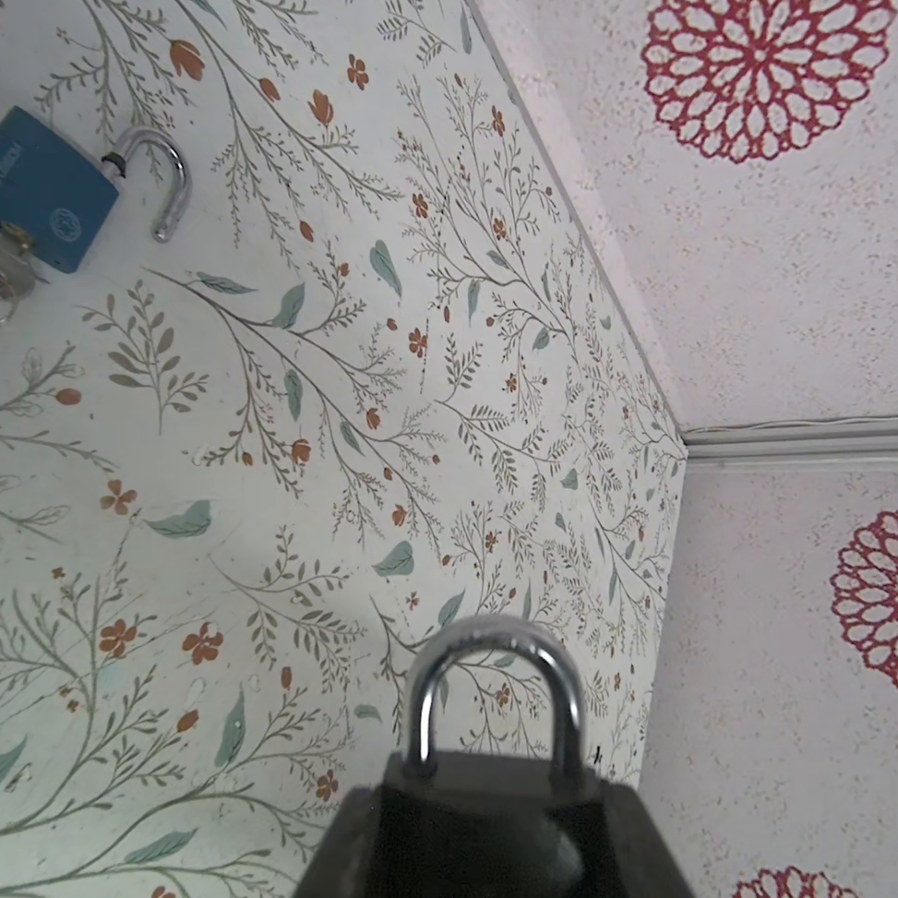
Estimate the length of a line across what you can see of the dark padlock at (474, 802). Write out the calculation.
Real size ≈ 3.0 cm
Edges: (384, 802), (599, 802)
Size in the image = 599 - 384 = 215 px
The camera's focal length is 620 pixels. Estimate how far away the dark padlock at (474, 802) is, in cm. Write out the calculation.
Distance = focal length · real size / size in the image = 620 · 3.0 / 215 = 8.7 cm
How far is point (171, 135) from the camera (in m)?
0.260
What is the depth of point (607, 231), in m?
0.629
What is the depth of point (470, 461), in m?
0.427
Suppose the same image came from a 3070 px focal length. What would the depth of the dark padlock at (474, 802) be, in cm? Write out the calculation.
Distance = focal length · real size / size in the image = 3070 · 3.0 / 215 = 42.8 cm
